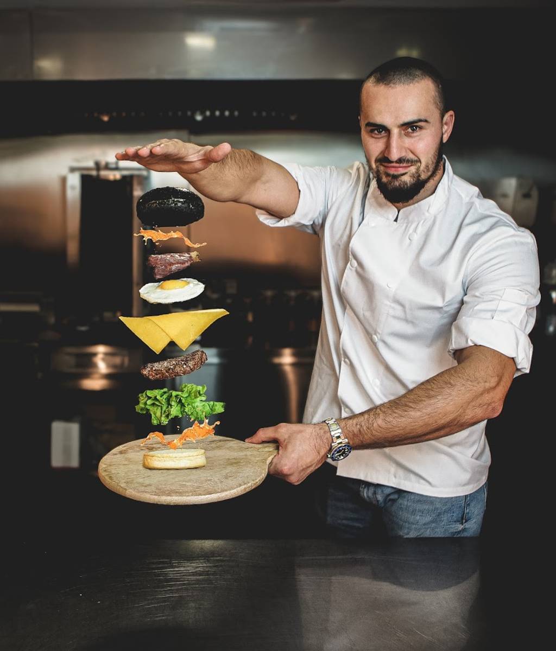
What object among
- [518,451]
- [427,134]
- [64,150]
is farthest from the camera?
[64,150]

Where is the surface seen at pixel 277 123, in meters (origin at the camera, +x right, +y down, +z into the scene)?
(0.00, -1.21, 4.20)

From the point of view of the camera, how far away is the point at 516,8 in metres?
3.79

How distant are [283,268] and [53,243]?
1416 millimetres

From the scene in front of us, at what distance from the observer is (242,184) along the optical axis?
187 cm

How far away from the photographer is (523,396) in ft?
11.8

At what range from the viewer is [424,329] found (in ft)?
6.28

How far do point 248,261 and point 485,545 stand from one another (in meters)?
2.92

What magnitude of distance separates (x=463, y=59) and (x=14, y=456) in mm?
3264

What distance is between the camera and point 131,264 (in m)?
4.07

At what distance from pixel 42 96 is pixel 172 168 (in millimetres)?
2665

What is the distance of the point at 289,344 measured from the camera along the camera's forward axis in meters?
3.97

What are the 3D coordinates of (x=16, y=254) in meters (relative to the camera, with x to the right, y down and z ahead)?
(-1.61, -0.44, 4.32)

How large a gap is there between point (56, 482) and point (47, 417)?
14.1 inches

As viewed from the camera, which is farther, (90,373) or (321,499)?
(90,373)

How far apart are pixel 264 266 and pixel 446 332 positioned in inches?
98.2

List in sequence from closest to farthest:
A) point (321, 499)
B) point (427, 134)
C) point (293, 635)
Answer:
1. point (293, 635)
2. point (427, 134)
3. point (321, 499)

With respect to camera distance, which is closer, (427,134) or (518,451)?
(427,134)

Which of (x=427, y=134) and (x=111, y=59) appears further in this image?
(x=111, y=59)

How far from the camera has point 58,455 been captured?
3.82m

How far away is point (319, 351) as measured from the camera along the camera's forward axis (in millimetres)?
2207

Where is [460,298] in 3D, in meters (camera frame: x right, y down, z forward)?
(0.48, -0.07, 1.84)

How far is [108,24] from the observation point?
3.87 m
